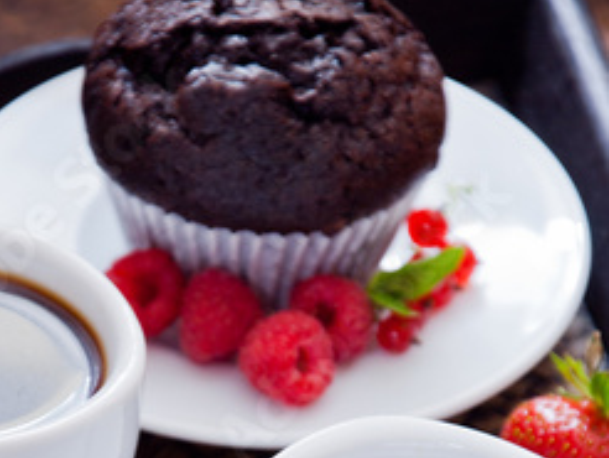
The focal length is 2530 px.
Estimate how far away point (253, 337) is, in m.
0.493
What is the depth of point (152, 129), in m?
0.507
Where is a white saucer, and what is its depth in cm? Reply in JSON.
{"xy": [380, 382], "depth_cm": 50.2}
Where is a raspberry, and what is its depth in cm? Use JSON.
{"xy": [288, 357], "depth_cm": 48.7}
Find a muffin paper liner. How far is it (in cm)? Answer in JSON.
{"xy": [263, 248], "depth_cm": 51.3}
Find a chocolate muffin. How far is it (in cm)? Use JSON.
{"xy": [263, 115], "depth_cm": 50.0}
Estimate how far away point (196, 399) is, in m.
0.496
